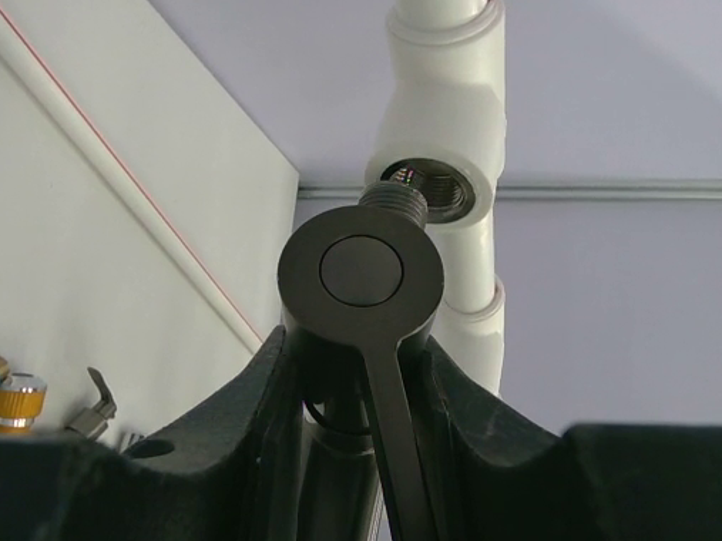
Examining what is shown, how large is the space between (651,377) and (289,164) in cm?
71.6

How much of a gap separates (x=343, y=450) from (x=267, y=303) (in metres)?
0.839

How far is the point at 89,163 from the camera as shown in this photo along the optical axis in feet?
1.791

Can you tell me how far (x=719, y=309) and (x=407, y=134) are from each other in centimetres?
94.4

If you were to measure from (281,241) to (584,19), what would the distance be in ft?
1.991

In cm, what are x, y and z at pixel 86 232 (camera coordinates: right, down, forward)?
(-26.8, -3.7, 54.5)

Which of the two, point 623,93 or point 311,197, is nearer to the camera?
point 623,93

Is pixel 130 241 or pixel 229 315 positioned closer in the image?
pixel 130 241

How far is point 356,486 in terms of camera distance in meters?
0.129

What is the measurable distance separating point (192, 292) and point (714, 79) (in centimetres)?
70.4

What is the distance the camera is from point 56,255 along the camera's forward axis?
1.677 ft

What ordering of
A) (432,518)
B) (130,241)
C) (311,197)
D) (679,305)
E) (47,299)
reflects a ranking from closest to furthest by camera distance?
1. (432,518)
2. (47,299)
3. (130,241)
4. (679,305)
5. (311,197)

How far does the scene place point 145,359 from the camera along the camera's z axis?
64.2 cm

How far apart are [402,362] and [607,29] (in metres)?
0.625

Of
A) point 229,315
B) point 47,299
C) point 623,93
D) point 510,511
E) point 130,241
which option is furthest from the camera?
point 229,315

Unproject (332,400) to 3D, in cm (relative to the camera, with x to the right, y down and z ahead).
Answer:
(-0.6, 2.8, 12.0)

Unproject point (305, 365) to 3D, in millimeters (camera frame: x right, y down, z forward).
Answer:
(-11, 19, 116)

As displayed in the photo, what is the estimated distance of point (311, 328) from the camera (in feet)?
0.341

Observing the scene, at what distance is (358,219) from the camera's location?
0.116m

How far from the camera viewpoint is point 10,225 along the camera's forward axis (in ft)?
1.517

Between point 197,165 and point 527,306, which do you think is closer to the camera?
point 197,165

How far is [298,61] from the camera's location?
714 millimetres

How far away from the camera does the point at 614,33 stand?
607mm
